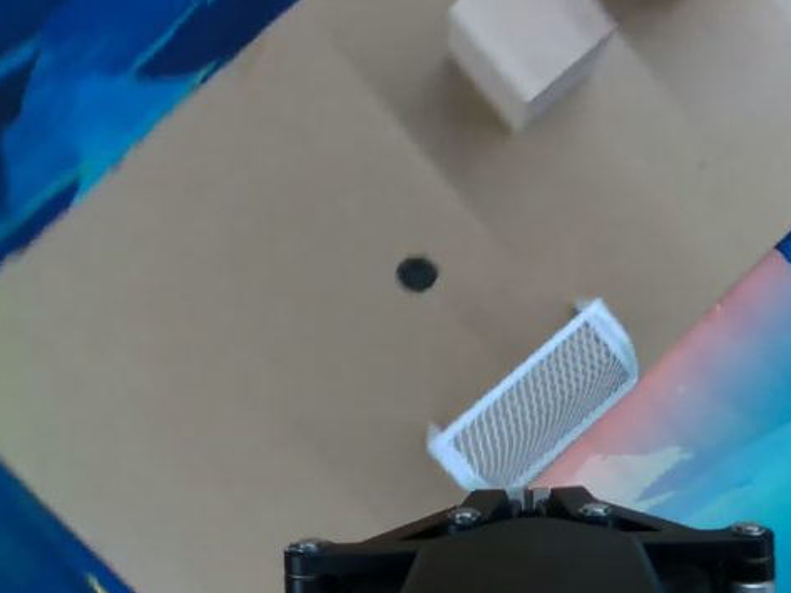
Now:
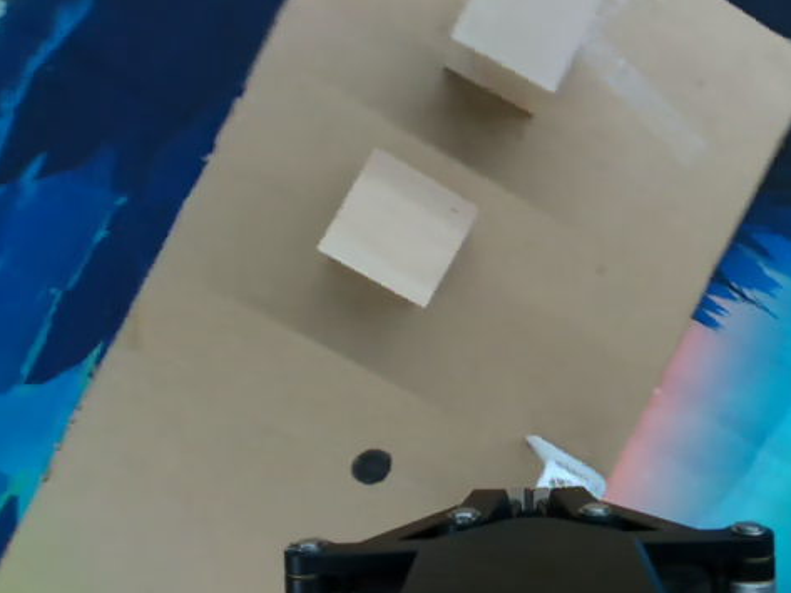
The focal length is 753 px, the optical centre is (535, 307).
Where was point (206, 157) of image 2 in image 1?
out of view
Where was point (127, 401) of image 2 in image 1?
[219, 122]
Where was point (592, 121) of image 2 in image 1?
[742, 20]
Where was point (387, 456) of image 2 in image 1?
[434, 268]
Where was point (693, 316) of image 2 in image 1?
[778, 245]
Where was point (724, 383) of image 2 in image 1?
[790, 326]
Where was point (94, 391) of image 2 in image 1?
[193, 102]
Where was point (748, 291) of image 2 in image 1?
out of view
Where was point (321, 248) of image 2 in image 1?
[456, 9]
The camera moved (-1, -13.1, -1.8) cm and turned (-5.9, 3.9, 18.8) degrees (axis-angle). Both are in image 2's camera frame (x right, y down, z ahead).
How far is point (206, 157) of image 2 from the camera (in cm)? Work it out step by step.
Same point in image 1: out of view, so can't triangulate
Depth ≈ 42.1 cm
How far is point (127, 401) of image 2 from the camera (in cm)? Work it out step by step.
Same point in image 1: (219, 122)
Lens distortion: small
Corrected for the turn = (219, 122) rotated by (5.9, -3.9, -18.8) degrees = (90, 160)
Shift in y = 160 - 401 = -241 px
Pixels from centre = 160 - 307 = -147 px
Depth = (focal length · move down - pixels from centre · move ahead) / shift = (753 · (-13.1) - (-147) · (-1.8)) / (-241) = (-9864.3 - 264.6) / (-241) = -10128.9 / (-241) = 42.0 cm
